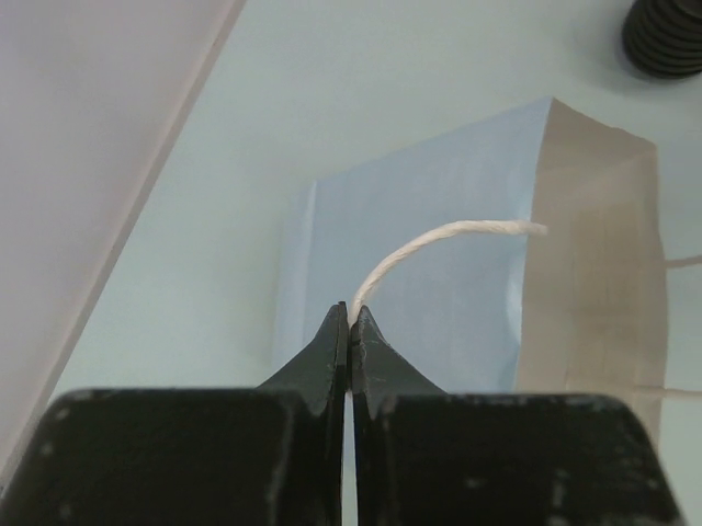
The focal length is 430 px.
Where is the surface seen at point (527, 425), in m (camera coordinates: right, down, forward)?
(0.014, 0.013, 0.033)

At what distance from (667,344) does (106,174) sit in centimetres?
63.3

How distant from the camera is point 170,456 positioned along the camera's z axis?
0.031m

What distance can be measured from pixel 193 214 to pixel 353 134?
227 mm

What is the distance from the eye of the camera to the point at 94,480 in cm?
3.0

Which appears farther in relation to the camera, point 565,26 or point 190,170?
point 190,170

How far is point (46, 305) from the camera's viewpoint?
547mm

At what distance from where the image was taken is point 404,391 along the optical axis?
0.078 metres

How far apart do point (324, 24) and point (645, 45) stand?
343 millimetres

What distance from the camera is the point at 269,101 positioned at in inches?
20.82

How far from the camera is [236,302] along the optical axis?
0.505 m

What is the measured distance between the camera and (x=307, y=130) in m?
0.506

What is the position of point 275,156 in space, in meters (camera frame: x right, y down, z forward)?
(-0.092, -0.128, 0.515)

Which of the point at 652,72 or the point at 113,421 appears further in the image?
the point at 652,72

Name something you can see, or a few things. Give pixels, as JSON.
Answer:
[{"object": "blue bag wall", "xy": [417, 329]}]

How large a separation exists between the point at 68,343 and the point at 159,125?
326 millimetres

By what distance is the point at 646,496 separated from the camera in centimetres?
2.9

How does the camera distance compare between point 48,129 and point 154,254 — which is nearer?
point 48,129
